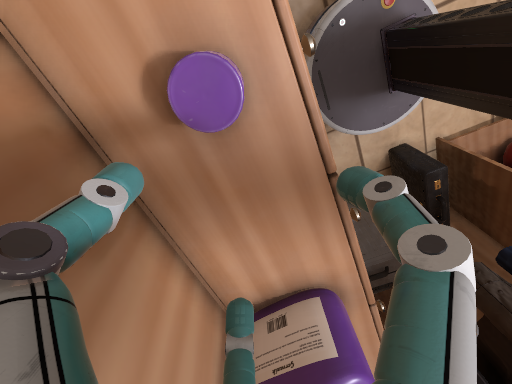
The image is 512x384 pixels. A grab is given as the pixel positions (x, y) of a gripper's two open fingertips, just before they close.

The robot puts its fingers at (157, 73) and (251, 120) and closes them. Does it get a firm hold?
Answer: Yes

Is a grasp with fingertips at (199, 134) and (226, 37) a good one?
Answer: Yes

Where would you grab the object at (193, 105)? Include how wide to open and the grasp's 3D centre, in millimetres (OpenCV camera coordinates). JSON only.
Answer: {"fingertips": [[171, 52], [245, 122]], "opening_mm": 79, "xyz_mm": [-38, -86, 210]}

